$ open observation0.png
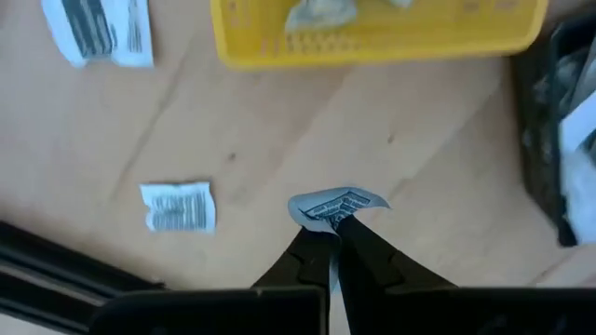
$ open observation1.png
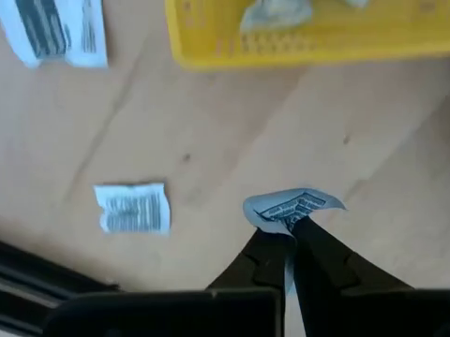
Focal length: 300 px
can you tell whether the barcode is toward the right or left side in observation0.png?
left
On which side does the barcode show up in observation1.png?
left
